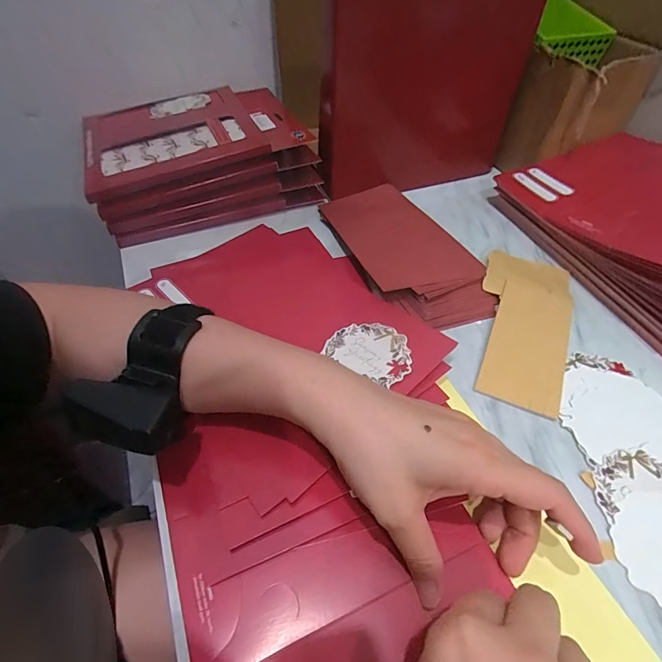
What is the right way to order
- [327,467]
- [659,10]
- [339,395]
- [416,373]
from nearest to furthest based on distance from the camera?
[339,395], [327,467], [416,373], [659,10]

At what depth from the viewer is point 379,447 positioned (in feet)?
0.690

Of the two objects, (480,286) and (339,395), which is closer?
(339,395)

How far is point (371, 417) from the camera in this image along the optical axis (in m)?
0.217

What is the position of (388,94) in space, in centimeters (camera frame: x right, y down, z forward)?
(7.6, -31.5, 53.4)

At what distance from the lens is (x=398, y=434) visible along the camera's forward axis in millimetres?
213

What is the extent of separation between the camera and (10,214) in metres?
0.568

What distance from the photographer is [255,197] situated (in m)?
0.442

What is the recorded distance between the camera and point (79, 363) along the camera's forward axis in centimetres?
25.2

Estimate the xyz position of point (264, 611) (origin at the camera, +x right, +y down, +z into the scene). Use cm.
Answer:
(-3.7, 15.4, 22.1)

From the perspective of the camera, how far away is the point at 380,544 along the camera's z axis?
0.241 metres

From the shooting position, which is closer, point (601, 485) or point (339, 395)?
point (339, 395)

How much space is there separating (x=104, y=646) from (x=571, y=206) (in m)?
0.529

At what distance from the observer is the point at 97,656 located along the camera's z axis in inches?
9.21

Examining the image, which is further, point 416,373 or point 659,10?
point 659,10

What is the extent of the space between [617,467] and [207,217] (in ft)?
1.399

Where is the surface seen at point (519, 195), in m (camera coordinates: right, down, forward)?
(0.212, -0.152, 0.450)

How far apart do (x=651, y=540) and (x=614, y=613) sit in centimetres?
5.3

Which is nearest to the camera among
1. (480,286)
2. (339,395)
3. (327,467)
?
(339,395)

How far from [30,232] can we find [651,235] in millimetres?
762

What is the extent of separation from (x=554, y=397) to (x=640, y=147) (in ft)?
1.140

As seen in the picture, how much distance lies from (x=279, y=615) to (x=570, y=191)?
472 millimetres

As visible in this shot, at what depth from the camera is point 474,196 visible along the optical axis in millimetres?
505
